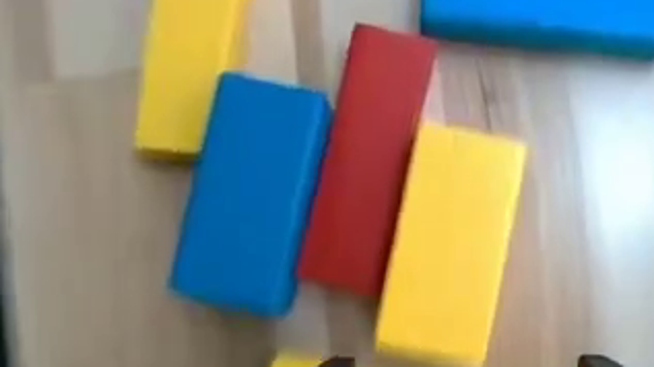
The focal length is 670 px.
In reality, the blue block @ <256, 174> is 3.0 centimetres wide.
